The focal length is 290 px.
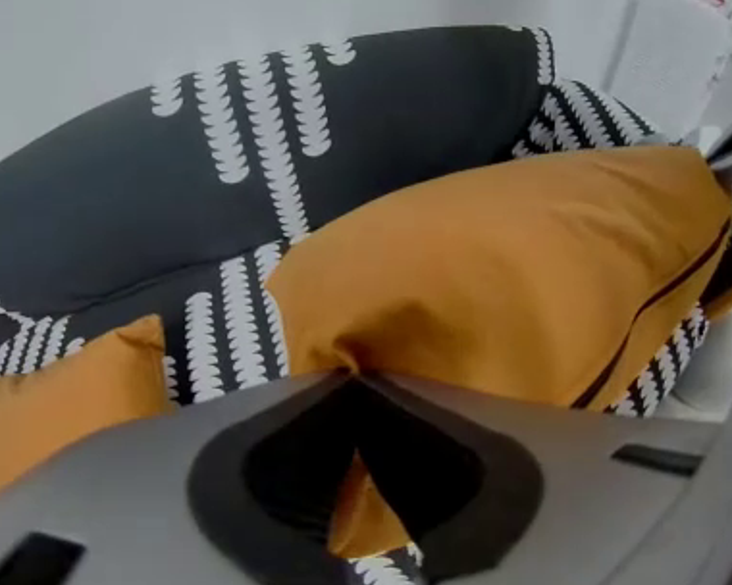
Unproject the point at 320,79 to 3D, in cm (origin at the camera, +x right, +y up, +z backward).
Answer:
(-6.0, 29.9, -33.5)

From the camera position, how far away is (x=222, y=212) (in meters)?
0.407

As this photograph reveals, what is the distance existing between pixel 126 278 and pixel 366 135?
48.5cm

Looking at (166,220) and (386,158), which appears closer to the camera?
(166,220)

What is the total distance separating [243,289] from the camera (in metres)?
0.440

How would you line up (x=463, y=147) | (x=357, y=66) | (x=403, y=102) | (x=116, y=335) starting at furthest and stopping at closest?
1. (x=463, y=147)
2. (x=403, y=102)
3. (x=357, y=66)
4. (x=116, y=335)

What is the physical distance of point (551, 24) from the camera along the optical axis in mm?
427

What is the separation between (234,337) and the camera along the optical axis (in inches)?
15.67

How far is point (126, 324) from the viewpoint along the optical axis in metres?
0.401

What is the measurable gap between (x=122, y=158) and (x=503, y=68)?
0.667 m

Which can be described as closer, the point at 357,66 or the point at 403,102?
the point at 357,66

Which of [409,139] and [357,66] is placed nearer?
[357,66]

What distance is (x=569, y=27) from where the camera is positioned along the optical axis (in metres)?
0.446

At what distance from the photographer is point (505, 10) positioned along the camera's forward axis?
1.231 ft

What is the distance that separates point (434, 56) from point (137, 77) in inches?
18.26

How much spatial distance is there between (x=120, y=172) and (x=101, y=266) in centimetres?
18.0

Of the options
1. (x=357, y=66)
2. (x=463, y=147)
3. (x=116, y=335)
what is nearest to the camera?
(x=116, y=335)

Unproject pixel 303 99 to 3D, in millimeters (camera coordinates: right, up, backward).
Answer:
(-85, 272, -343)

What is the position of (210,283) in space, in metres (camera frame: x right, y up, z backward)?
(-0.256, 0.007, -0.444)

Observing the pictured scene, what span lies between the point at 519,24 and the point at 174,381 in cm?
89.9

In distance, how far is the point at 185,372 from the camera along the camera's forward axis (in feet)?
1.204

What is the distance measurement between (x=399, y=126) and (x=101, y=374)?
0.527m

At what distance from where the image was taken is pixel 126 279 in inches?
16.37
